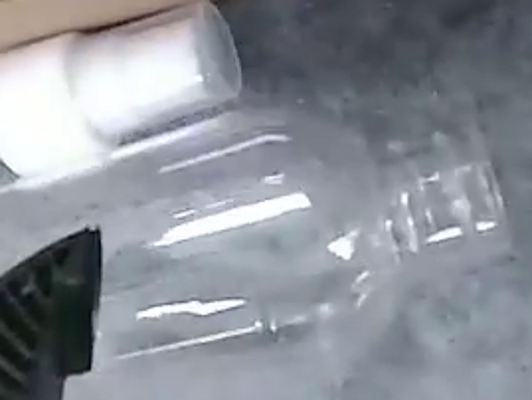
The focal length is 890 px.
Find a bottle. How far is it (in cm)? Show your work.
Pixel: (250, 228)
Edge pixels: (134, 144), (157, 357)
Span in pixels = sqrt((157 - 134)^2 + (357 - 144)^2) = 214 px
Physical span: about 3.9 cm
Distance = focal length * physical span / span in pixels = 890 * 3.9 / 214 = 16.2 cm
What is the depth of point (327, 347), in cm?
15.1
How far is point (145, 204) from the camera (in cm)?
16.0
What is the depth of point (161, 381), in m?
0.161
